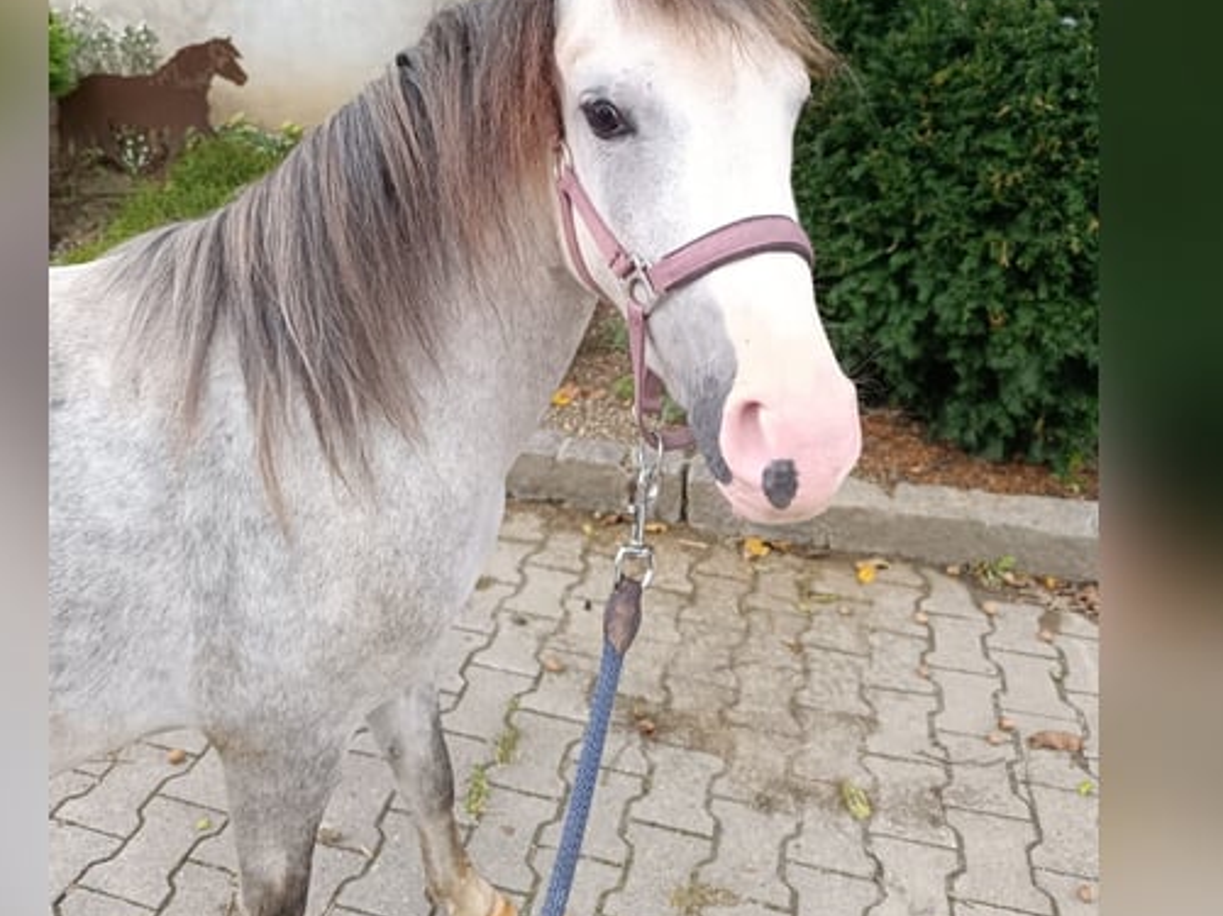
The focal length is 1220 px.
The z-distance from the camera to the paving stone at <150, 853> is 175 centimeters.
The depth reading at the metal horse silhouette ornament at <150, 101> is 392 centimeters.
